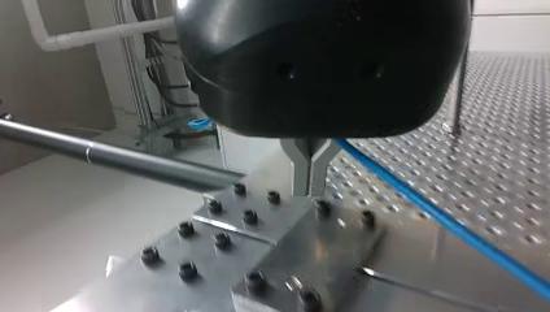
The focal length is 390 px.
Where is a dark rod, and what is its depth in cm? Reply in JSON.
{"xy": [201, 178], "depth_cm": 40.3}
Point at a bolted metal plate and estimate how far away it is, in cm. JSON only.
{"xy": [327, 246], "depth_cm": 22.8}
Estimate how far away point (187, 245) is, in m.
0.243
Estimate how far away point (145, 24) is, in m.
1.765
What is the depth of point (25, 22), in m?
2.069
